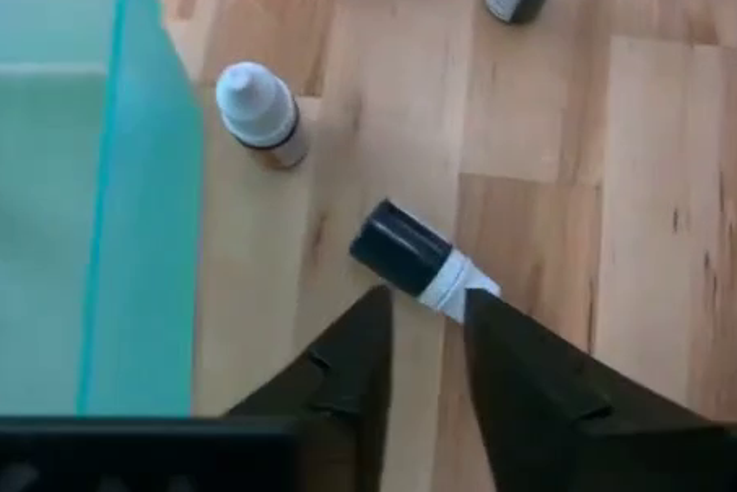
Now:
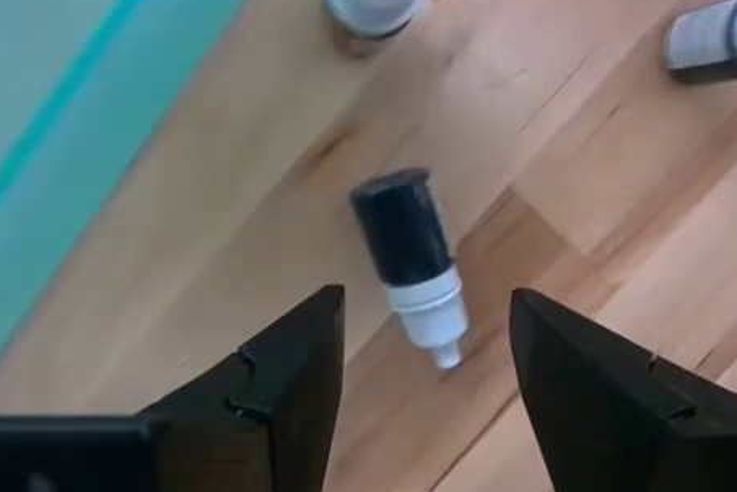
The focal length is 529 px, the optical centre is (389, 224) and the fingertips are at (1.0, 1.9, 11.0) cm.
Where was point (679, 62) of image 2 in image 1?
[507, 12]
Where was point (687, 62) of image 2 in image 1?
[510, 8]
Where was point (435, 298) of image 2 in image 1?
[454, 279]
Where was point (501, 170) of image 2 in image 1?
[446, 166]
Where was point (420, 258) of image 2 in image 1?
[419, 267]
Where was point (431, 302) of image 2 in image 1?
[453, 284]
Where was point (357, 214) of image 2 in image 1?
[359, 259]
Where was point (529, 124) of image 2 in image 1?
[442, 123]
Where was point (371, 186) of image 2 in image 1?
[357, 236]
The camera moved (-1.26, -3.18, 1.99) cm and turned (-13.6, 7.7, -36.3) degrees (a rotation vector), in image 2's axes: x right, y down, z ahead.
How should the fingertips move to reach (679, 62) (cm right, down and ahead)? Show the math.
Match in image 1: (507, 12)
Lens distortion: small
Corrected for the turn = (507, 12) rotated by (13.6, -7.7, 36.3) degrees = (596, -28)
Parallax in y = -28 − 62 = -90 px
Pixels from centre = -28 − 224 = -252 px
Depth = (focal length × move down − pixels from centre × move ahead) ÷ parallax = (529 × (-3.18) − (-252) × 1.99) ÷ (-90) = (-1682.22 − (-501.48)) ÷ (-90) = -1180.74 ÷ (-90) = 13.1 cm
Right of the camera = (x − centre x) × depth ÷ focal length = (679 − 389) × 13.1 ÷ 529 = 7.2 cm
Down from the camera = (y − centre y) × depth ÷ focal length = (62 − 224) × 13.1 ÷ 529 = -4.0 cm
Offset = (right, down, depth) − fingertips = (7.2, -4.0, 13.1) − (1.0, 1.9, 11.0) = (6.2, -5.9, 2.1) cm
Would closing now pinch that exact spot? no
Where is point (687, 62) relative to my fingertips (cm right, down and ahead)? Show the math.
Match in image 1: (510, 8)
Lens distortion: small
Corrected for the turn = (510, 8) rotated by (13.6, -7.7, 36.3) degrees = (601, -29)
Parallax in y = -29 − 62 = -91 px
Pixels from centre = -29 − 224 = -253 px
Depth = (focal length × move down − pixels from centre × move ahead) ÷ parallax = (529 × (-3.18) − (-253) × 1.99) ÷ (-91) = (-1682.22 − (-503.47)) ÷ (-91) = -1178.75 ÷ (-91) = 13.0 cm
Right of the camera = (x − centre x) × depth ÷ focal length = (687 − 389) × 13.0 ÷ 529 = 7.3 cm
Down from the camera = (y − centre y) × depth ÷ focal length = (62 − 224) × 13.0 ÷ 529 = -4.0 cm
Offset = (right, down, depth) − fingertips = (7.3, -4.0, 13.0) − (1.0, 1.9, 11.0) = (6.3, -5.9, 2.0) cm
Would closing now pinch that exact spot? no
